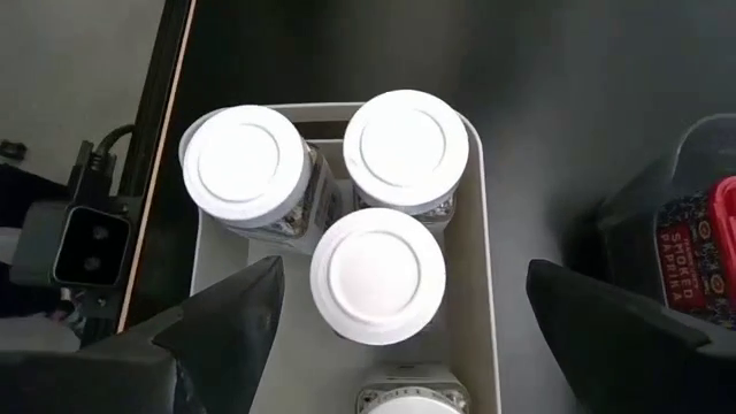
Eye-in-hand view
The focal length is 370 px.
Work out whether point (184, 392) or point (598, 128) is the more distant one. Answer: point (598, 128)
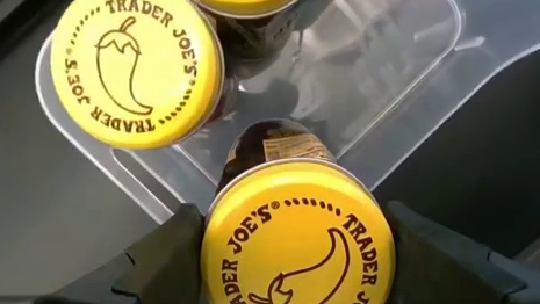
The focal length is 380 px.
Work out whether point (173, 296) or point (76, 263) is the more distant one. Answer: point (76, 263)
